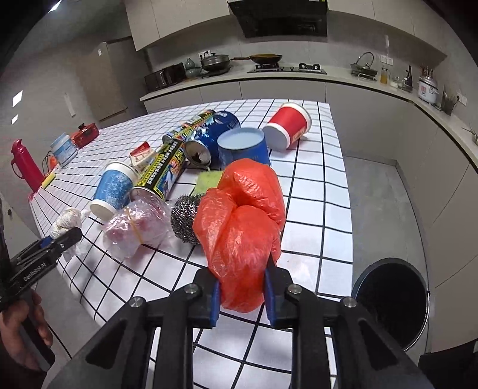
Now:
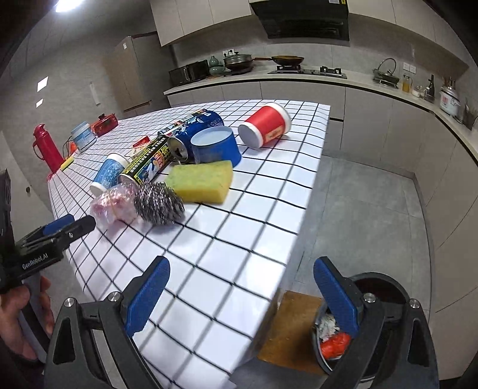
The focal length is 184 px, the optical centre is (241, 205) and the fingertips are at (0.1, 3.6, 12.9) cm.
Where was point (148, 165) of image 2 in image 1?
[166, 173]
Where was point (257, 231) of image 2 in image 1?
[320, 236]
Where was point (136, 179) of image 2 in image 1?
[157, 192]
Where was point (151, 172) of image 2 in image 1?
[170, 182]
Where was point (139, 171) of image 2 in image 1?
[158, 182]
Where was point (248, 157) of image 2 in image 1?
[277, 160]
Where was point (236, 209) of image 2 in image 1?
[289, 216]
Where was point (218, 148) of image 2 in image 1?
[254, 152]
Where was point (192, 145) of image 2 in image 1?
[221, 149]
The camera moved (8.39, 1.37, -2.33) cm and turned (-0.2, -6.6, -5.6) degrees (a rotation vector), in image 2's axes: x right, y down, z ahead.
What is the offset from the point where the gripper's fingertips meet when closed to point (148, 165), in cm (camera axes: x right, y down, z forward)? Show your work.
In image 1: (166, 173)
Lens distortion: too large to triangulate
Estimated depth: about 27.6 cm
Right of the camera: about -15.6 cm
Down from the camera: about -6.9 cm
From the fingertips = (right, down, depth) - fingertips = (-15.6, -6.9, 27.6) - (0.1, 3.6, 12.9) = (-15.7, -10.5, 14.7) cm
Between the fingers? no
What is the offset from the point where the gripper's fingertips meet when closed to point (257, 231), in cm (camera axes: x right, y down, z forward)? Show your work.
In image 1: (320, 236)
Lens distortion: small
Without the rotation = (320, 236) rotated by (0.2, 6.6, 5.6) degrees = (343, 246)
Parallax in x = 343 - 257 = 86 px
Pixels from centre = 343 - 241 = 102 px
Depth = (focal length * move right - pixels from centre * move ahead) / parallax = (184 * 8.39 - 102 * (-2.33)) / 86 = (1543.76 - (-237.66)) / 86 = 1781.42 / 86 = 20.7 cm
Right of the camera = (x - centre x) * depth / focal length = (257 - 241) * 20.7 / 184 = 1.8 cm
Down from the camera = (y - centre y) * depth / focal length = (231 - 205) * 20.7 / 184 = 2.9 cm
From the fingertips = (right, down, depth) - fingertips = (1.8, 2.9, 20.7) - (0.1, 3.6, 12.9) = (1.7, -0.7, 7.8) cm
Between the fingers? no
